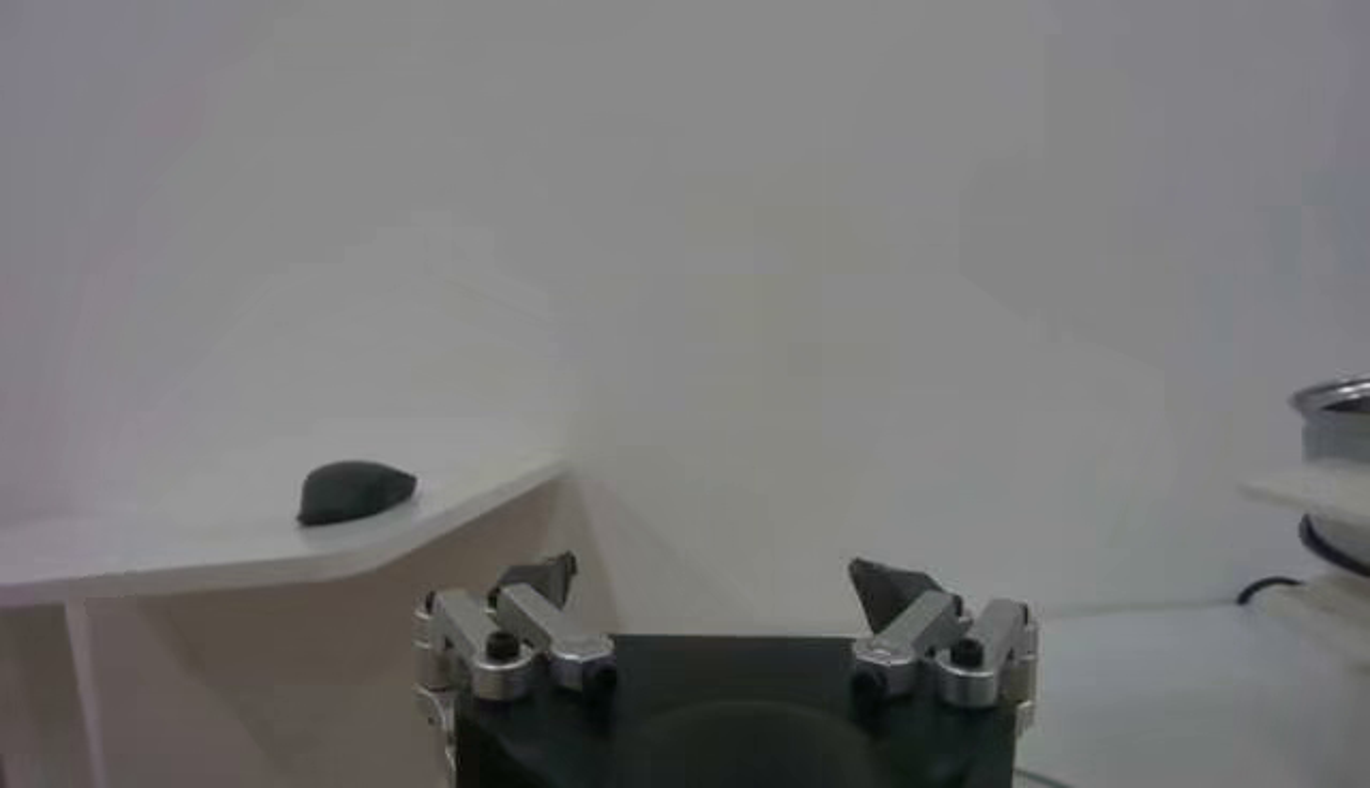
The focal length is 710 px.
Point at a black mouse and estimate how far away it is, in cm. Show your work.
Pixel: (354, 489)
Endpoints: (303, 498), (415, 479)
Span in pixels = √((415 − 303)² + (498 − 479)²) = 114 px
True span ≈ 8.3 cm
Depth = focal length × true span / span in pixels = 710 × 8.3 / 114 = 51.7 cm
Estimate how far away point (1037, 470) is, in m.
0.66
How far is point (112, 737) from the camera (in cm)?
85.5
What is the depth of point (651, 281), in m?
0.69
